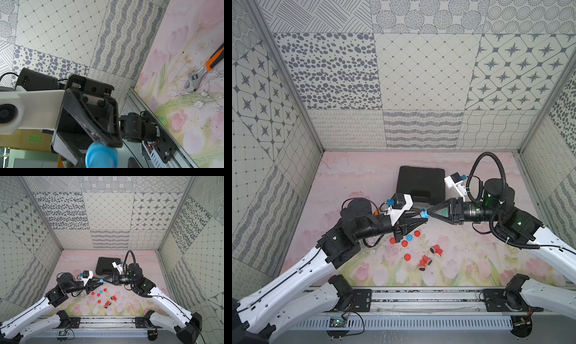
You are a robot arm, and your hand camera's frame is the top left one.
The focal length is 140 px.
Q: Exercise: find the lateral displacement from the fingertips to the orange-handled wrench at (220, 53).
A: 0.289 m to the right
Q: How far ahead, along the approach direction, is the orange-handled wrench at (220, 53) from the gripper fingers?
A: 0.279 m
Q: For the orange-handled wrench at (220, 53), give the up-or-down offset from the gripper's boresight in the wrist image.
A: 0.009 m up
